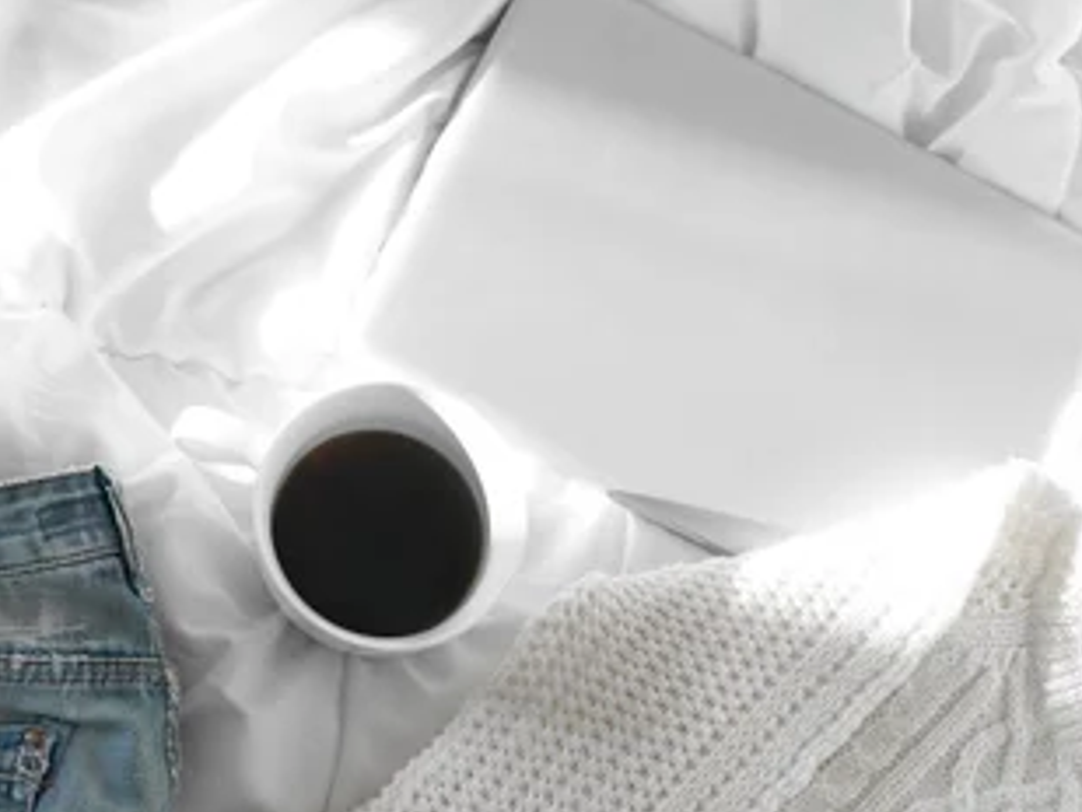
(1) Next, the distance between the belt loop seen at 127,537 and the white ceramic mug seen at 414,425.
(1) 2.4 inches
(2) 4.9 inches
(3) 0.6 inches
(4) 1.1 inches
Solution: (2) 4.9 inches
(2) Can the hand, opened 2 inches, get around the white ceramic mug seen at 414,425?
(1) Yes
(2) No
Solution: (2) No
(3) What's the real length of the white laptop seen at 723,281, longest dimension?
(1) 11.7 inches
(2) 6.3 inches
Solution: (1) 11.7 inches
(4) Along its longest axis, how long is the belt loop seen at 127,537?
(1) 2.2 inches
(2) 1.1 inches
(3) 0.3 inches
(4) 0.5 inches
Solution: (1) 2.2 inches
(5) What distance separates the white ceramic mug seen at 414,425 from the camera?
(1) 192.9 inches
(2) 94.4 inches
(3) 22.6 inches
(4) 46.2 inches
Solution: (4) 46.2 inches
